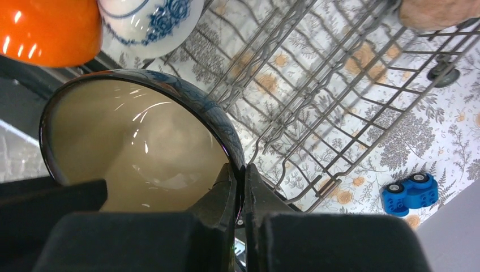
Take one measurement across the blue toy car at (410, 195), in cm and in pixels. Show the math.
Real size ≈ 5.5 cm
Endpoints: (403, 178), (415, 208)
Size in pixels = sqrt((415 - 403)^2 + (208 - 178)^2) = 32 px
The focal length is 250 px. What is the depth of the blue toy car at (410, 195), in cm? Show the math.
Depth = focal length * real size / size in pixels = 250 * 5.5 / 32 = 43.0 cm
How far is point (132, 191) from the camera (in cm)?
18.2
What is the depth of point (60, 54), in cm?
22.4
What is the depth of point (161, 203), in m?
0.18
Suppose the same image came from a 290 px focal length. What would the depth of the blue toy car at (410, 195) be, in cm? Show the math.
Depth = focal length * real size / size in pixels = 290 * 5.5 / 32 = 49.8 cm
